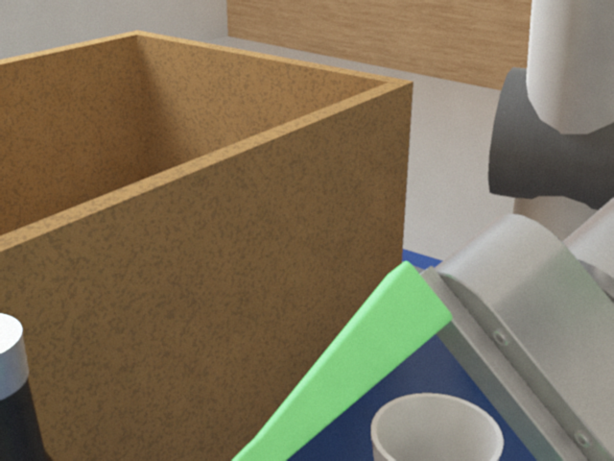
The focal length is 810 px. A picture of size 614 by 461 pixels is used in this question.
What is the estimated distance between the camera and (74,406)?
0.409 m

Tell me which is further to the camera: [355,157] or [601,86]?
[355,157]

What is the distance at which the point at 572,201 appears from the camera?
0.578 m

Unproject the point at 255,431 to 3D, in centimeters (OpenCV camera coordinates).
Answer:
(-3.5, 13.8, 55.5)

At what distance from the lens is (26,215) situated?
0.704 metres

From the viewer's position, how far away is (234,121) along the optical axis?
714 millimetres

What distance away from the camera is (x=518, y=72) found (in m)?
0.590

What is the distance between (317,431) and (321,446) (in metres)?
0.371

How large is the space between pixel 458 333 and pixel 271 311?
31.5 cm

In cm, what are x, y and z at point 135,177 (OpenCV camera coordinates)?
(-16.9, -5.2, 79.7)

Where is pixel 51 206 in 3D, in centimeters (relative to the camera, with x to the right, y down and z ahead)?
(-22.9, -2.1, 72.3)

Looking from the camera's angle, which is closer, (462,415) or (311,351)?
(462,415)

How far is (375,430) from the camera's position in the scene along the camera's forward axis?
1.496ft

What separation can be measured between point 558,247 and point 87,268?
0.243 m

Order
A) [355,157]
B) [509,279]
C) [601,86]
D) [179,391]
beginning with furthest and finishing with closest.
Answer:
[355,157] > [601,86] > [179,391] > [509,279]

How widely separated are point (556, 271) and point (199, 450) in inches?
13.38

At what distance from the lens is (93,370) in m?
0.413

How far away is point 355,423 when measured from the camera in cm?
58.8

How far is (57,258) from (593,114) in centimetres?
35.8

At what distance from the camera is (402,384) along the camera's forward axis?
63.1 centimetres

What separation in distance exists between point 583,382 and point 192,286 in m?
0.281

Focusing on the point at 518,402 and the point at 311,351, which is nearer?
the point at 518,402

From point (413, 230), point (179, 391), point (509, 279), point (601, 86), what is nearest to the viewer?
point (509, 279)
